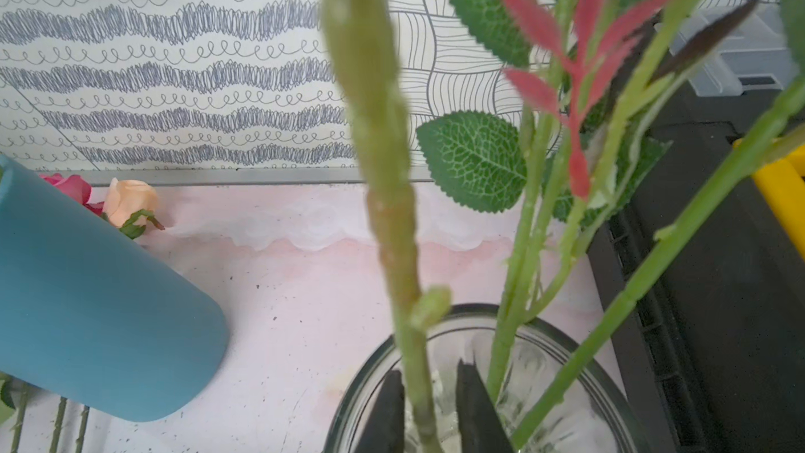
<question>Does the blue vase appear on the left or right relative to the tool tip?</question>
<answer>left</answer>
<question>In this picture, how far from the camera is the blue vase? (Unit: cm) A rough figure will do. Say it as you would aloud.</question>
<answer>twenty centimetres</answer>
